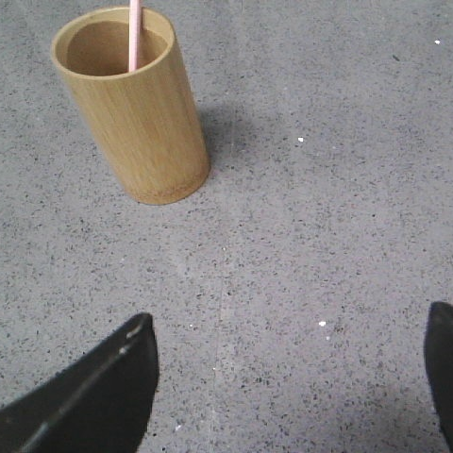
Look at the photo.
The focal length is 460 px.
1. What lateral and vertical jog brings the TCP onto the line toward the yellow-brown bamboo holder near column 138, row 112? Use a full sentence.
To face the yellow-brown bamboo holder head-on, the hand should translate 10.3 cm left and 2.6 cm up.
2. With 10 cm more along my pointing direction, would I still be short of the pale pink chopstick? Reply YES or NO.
YES
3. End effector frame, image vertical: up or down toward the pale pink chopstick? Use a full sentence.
For the jaws to point directly at the pale pink chopstick, the camera frame direction is up.
